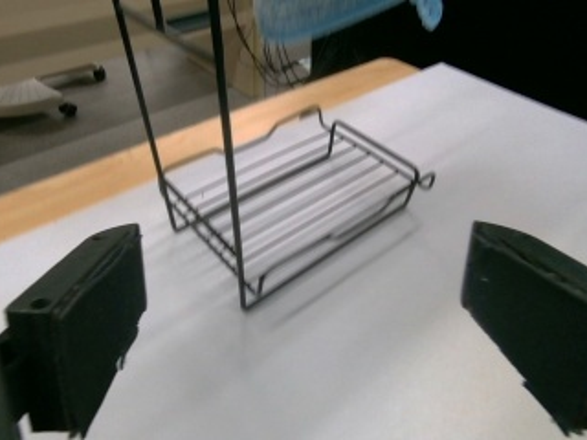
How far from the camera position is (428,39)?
1.329 m

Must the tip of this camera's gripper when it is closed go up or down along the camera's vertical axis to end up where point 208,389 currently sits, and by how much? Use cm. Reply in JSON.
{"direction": "down", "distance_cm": 10.3}

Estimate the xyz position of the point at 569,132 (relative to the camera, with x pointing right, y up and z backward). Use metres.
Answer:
(0.342, 0.108, -0.520)

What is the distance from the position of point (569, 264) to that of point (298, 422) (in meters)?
0.212

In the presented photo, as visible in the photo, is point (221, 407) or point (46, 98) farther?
point (46, 98)

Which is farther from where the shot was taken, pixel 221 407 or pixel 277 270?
pixel 277 270

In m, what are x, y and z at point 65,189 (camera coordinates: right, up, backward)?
(-0.245, 0.032, -0.409)

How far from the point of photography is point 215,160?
1.419ft

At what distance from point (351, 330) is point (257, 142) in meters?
0.251

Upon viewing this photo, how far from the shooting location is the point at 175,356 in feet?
0.884

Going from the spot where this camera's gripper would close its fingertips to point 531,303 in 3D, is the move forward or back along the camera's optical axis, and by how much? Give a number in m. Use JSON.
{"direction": "back", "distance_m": 0.037}

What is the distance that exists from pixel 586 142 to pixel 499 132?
9.8cm

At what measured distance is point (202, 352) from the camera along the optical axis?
273mm

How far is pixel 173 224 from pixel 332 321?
161 mm

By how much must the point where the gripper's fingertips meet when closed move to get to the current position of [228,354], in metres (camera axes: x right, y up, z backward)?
(-0.046, -0.086, -0.160)

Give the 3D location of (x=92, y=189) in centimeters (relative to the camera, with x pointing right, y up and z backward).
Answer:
(-21.6, 3.2, -41.1)

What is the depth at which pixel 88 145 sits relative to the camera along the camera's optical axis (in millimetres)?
1471

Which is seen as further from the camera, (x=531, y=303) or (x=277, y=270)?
(x=277, y=270)

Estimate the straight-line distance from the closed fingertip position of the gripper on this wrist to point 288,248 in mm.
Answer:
235

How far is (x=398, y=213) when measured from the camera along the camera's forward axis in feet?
1.278

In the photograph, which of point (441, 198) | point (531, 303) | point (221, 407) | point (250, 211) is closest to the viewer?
point (531, 303)

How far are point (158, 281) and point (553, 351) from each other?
0.287 m

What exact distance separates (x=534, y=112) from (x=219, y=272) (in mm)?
482

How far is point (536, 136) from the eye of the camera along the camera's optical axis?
509 millimetres

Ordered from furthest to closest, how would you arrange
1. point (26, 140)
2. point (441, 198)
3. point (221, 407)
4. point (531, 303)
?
point (26, 140), point (441, 198), point (221, 407), point (531, 303)

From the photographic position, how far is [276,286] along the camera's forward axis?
12.44 inches

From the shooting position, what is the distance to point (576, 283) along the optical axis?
7.0 cm
